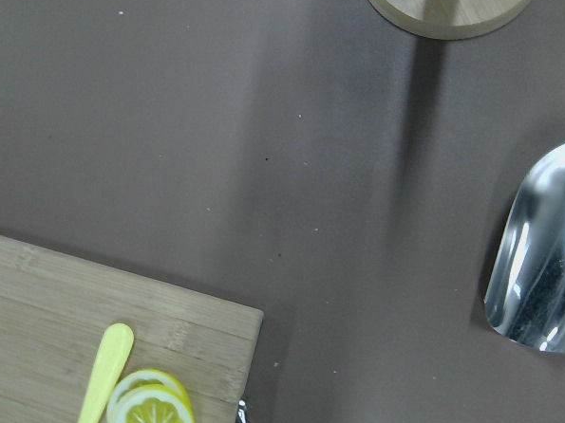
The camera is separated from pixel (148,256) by 346 millimeters.
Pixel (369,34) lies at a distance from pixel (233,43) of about 113 millimeters.
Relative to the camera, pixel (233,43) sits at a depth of 367 millimeters.
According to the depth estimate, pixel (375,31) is 355 millimeters from the camera.
